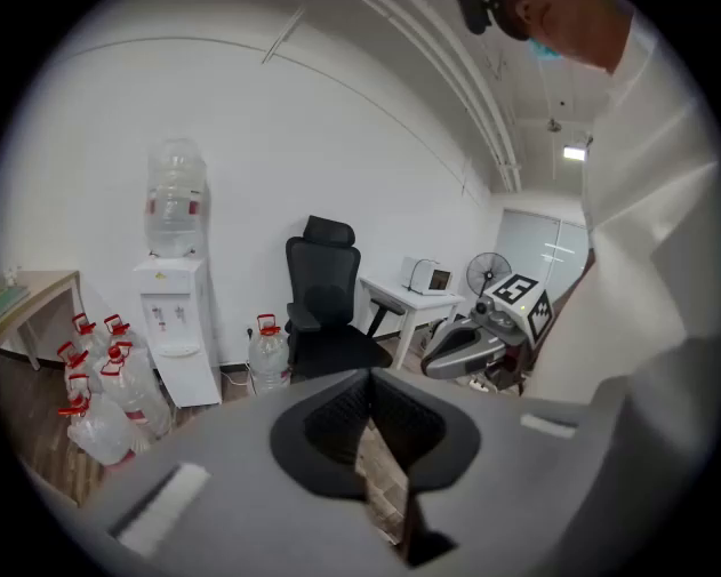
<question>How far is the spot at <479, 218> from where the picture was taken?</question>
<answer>249 cm</answer>
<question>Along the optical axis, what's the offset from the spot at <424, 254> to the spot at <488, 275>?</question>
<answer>70 cm</answer>
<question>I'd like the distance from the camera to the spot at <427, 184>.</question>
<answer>155 cm</answer>
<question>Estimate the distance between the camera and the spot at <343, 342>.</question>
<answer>104 cm</answer>
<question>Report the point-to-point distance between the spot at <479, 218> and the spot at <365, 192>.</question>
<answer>243 cm</answer>
